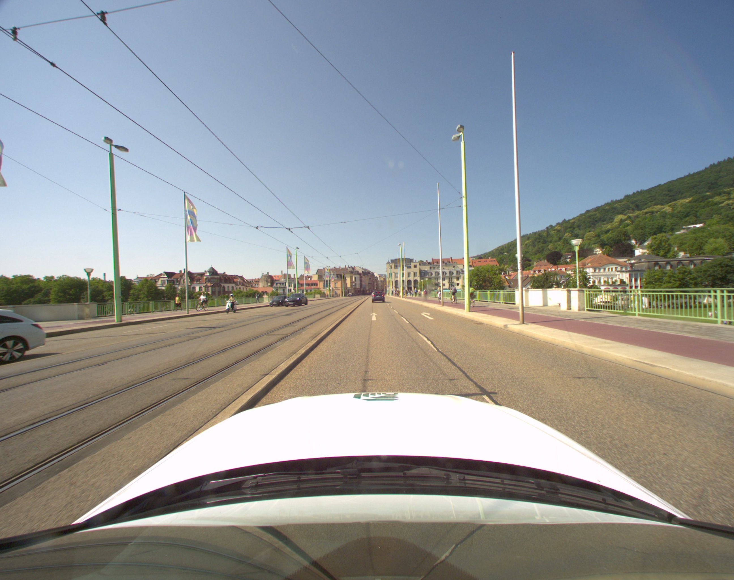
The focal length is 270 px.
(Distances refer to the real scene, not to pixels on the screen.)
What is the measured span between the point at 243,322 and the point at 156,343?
549cm

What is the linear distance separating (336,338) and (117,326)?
15090 millimetres

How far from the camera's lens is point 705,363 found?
4.57 meters

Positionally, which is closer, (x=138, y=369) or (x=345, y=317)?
(x=138, y=369)

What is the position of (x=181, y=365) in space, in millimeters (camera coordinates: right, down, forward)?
(-3939, 1581, 5686)

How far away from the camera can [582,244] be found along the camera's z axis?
13.4 meters

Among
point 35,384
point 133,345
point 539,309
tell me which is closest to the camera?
point 35,384

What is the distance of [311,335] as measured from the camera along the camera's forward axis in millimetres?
8916

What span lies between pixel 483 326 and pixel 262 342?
8.29 m

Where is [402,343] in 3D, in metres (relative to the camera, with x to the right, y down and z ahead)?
(0.88, 1.55, 7.82)

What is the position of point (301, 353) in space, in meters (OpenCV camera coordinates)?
(-1.64, 1.49, 6.36)

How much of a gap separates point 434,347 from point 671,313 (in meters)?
8.85

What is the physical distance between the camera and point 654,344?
601 cm

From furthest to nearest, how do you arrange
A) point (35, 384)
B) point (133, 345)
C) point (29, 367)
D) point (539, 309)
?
point (539, 309), point (133, 345), point (29, 367), point (35, 384)

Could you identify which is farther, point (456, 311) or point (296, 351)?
point (456, 311)

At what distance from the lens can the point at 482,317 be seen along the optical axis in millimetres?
12714

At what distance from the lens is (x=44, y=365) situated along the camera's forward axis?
5995mm

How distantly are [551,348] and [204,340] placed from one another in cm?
992

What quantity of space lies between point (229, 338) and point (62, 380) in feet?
13.8

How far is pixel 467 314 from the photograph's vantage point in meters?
14.4

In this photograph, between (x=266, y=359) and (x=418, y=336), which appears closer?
(x=266, y=359)

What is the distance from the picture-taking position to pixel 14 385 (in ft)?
15.3

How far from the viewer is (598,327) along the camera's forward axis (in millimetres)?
8299
